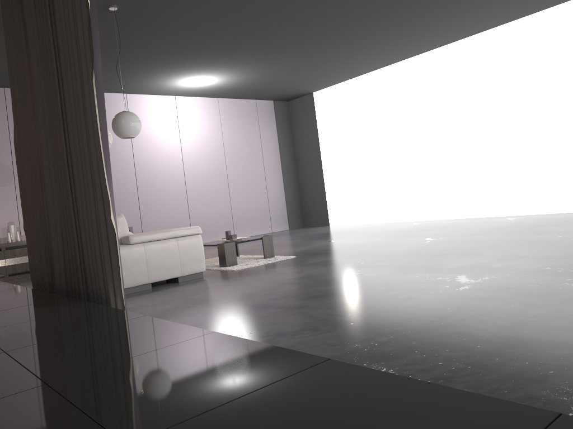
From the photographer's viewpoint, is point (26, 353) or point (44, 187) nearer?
point (26, 353)

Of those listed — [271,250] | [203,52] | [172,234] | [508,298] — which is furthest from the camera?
[203,52]

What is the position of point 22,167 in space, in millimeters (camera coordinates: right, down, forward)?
(-2091, -176, 3919)

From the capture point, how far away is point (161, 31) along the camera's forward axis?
626cm

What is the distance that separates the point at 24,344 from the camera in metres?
1.71

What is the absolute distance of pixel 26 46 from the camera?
11.7 feet

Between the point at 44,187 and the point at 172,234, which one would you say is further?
the point at 172,234

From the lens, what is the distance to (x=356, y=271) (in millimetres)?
4295

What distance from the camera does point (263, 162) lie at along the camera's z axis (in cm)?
1107

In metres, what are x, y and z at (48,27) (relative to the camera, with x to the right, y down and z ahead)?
(-1.47, -1.01, 3.07)

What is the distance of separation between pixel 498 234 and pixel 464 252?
129 centimetres

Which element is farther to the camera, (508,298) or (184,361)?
(508,298)

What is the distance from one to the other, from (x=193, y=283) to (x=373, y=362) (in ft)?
10.0

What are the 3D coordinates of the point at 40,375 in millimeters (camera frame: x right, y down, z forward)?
(-661, 498, 1332)

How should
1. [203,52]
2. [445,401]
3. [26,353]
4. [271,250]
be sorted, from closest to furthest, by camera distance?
[445,401] < [26,353] < [271,250] < [203,52]

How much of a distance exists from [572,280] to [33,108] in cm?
374

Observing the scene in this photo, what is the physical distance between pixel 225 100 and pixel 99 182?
26.6ft

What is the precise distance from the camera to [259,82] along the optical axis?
9.58m

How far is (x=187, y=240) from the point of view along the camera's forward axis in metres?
4.99

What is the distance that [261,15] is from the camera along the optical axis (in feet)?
20.2

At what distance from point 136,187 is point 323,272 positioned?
18.6 feet

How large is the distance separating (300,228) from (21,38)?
27.6ft

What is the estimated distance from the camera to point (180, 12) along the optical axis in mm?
5737
